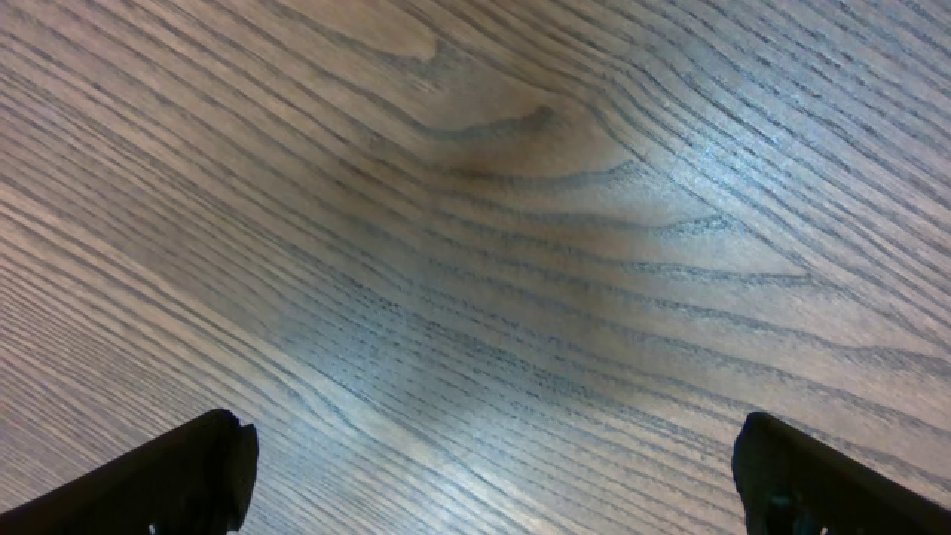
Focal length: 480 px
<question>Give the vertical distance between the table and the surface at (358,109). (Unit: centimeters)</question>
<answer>0.0 cm.</answer>
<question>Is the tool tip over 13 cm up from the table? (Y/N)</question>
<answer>N.</answer>
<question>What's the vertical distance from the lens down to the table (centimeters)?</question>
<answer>14.8 cm.</answer>
